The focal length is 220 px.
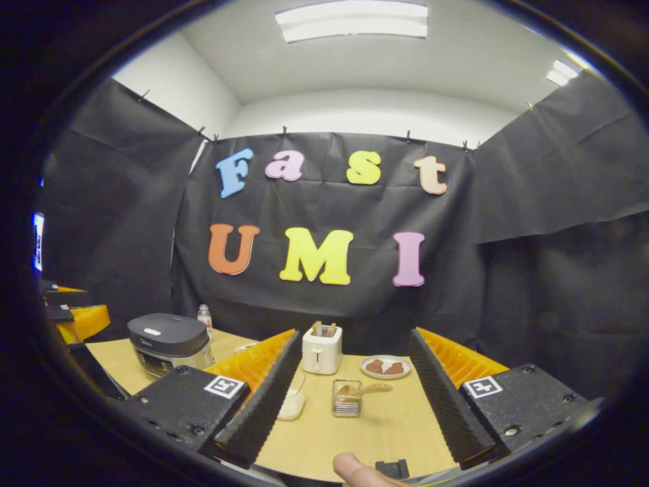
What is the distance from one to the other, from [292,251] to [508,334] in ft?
3.904

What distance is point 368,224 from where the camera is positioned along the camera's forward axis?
114.1cm

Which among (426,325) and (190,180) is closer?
(426,325)

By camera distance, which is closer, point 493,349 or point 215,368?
point 215,368

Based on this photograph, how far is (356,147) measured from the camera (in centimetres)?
127.1

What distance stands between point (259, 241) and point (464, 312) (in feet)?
3.878

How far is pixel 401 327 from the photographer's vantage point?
3.236ft

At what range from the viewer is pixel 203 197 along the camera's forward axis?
1.217m

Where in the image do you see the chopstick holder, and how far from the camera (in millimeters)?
[347,398], 411 millimeters

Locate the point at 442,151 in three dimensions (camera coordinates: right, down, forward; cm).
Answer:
(77.4, -72.6, 119.7)

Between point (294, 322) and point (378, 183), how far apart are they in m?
0.980

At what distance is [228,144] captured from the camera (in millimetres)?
1314

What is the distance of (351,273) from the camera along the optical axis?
1084 millimetres

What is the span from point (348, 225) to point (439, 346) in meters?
1.064

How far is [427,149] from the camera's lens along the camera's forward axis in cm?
121.4

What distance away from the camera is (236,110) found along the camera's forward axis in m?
1.959

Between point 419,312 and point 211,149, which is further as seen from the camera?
point 211,149

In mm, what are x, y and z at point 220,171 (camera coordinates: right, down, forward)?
(-714, -539, 1268)
